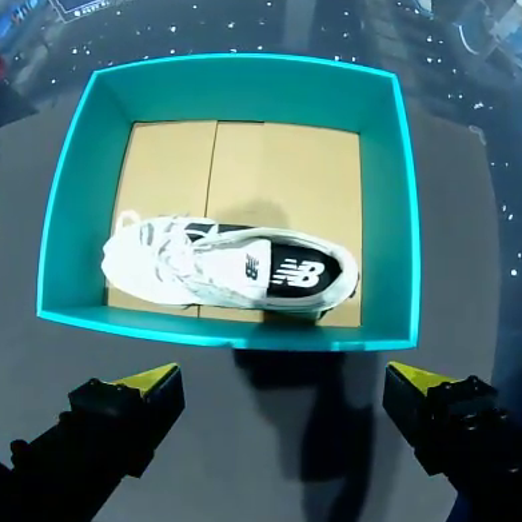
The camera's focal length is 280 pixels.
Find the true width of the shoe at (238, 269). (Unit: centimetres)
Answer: 8
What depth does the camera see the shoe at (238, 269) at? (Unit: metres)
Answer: 0.26
